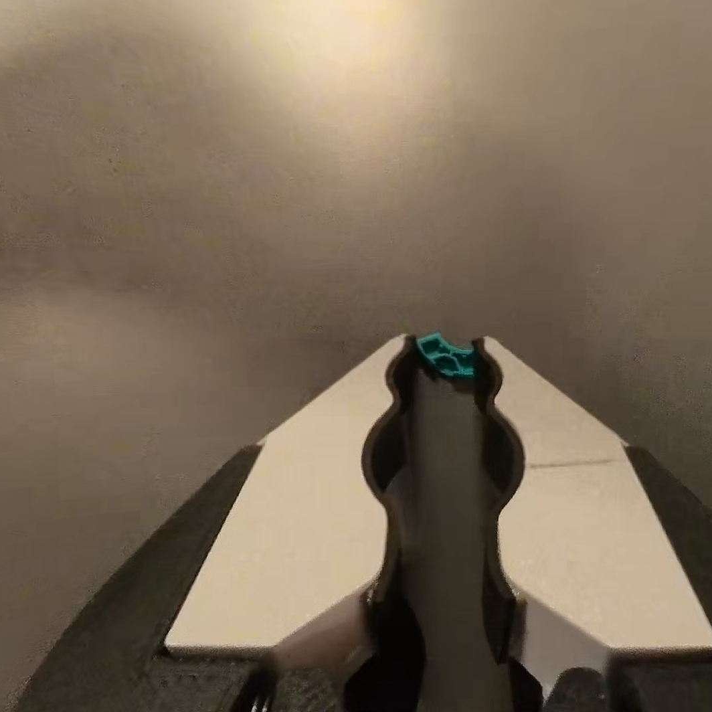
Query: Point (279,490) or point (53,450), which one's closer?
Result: For point (53,450) versus point (279,490), closer to the camera is point (279,490).
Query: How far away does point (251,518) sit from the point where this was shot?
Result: In this image, the depth of point (251,518) is roughly 8.4 cm.
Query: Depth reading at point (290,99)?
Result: The distance between the lens and point (290,99) is 18.9 cm.
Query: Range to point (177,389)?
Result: In camera coordinates, point (177,389) has a depth of 15.5 cm.
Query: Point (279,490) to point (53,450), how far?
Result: The distance of point (279,490) from point (53,450) is about 8.9 cm.
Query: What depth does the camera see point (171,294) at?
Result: In camera coordinates, point (171,294) has a depth of 16.5 cm.
